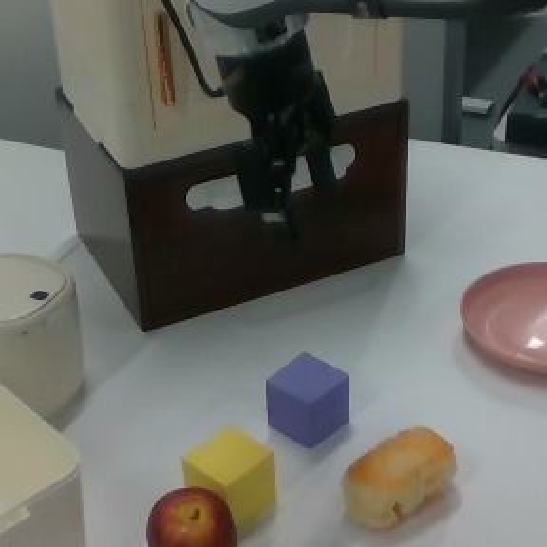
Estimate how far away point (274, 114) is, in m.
0.930
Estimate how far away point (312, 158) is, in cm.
102.5
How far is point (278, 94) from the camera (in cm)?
91.3
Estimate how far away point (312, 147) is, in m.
1.020
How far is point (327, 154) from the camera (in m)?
1.017
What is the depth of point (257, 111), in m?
0.923
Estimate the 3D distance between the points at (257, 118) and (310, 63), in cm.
6.2
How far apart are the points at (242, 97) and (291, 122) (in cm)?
4.8
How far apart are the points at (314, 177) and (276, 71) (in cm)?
15.7
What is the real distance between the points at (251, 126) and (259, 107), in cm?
1.9
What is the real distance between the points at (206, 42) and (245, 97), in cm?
5.4
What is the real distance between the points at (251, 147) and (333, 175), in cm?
14.4
